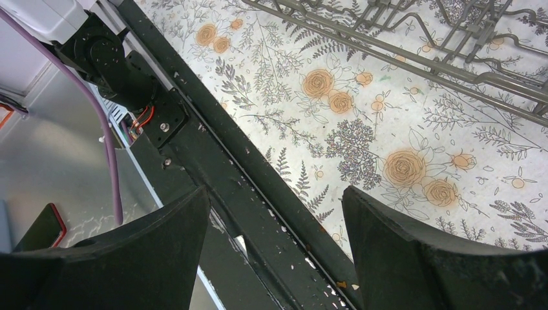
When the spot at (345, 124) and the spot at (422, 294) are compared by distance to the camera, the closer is the spot at (422, 294).
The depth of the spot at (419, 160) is 292 mm.
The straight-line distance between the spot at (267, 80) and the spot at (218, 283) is 271 mm.
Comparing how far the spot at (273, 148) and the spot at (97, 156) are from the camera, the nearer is the spot at (273, 148).
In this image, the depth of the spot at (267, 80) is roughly 384 mm.
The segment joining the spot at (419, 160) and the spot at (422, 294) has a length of 253 mm.
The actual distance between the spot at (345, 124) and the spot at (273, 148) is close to 95 mm.
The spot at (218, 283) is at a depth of 343 mm.
